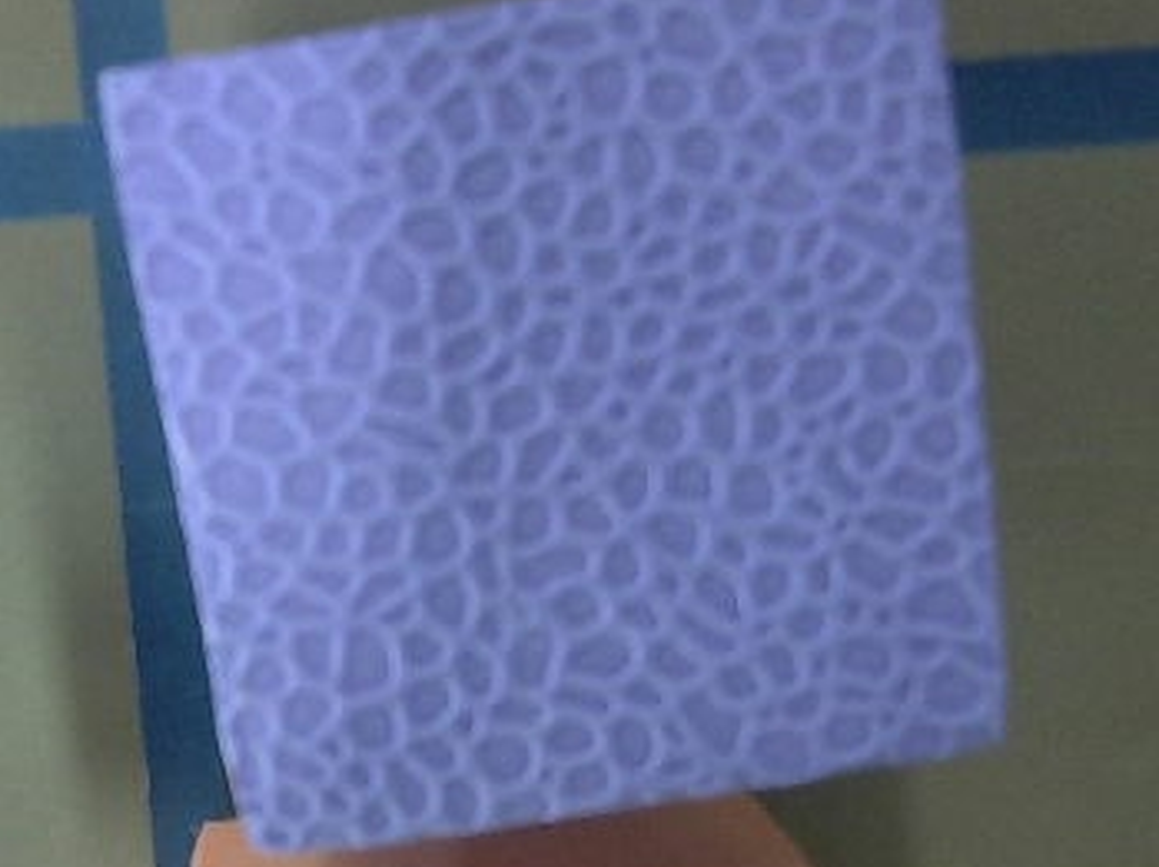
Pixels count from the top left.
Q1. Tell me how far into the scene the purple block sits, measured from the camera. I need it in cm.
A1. 11.1 cm

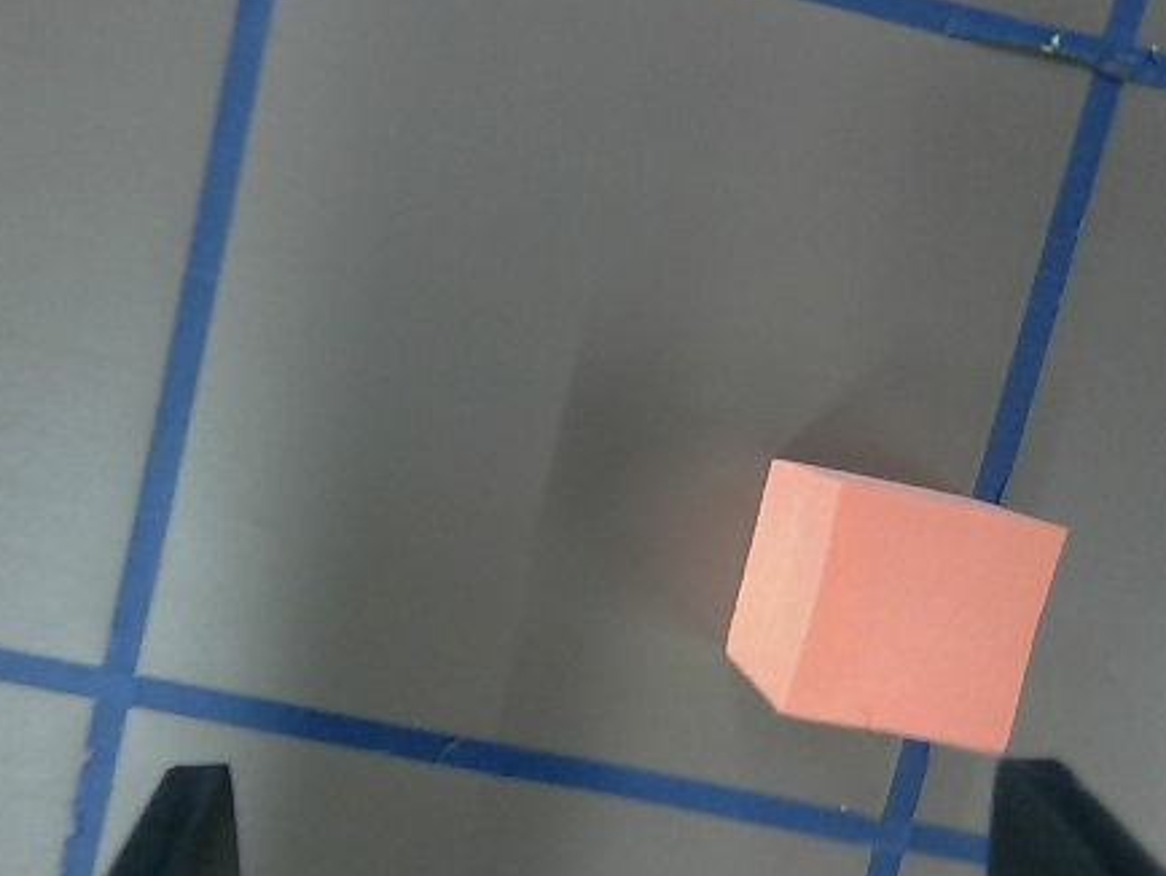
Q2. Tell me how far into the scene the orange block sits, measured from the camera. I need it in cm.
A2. 32.4 cm

